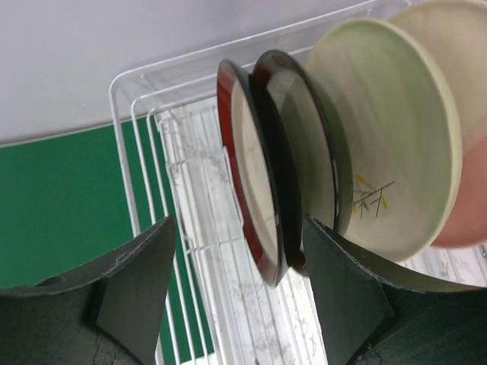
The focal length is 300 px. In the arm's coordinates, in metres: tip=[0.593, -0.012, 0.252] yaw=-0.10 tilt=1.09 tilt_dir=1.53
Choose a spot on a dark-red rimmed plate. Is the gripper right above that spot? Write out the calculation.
Dark-red rimmed plate: at (313, 128)
Spot straight below the gripper: (258, 238)
Offset right in the image ~ 0.049 m
Offset up in the image ~ 0.074 m
Image right, in the arm's axes = (cos(yaw), sin(yaw)) = (cos(-0.10), sin(-0.10)) = (0.995, -0.100)
Image up, in the arm's axes = (-sin(yaw), cos(yaw)) = (0.100, 0.995)
Move = offset right * image right + offset up * image up = 0.049 * (0.995, -0.100) + 0.074 * (0.100, 0.995) = (0.056, 0.069) m
New position = tip + move = (0.593, -0.012) + (0.056, 0.069) = (0.649, 0.057) m
Length of the move = sqrt(0.056**2 + 0.069**2) = 0.089 m
Lined up (within 0.02 m)? 0.089 >= 0.02, so no
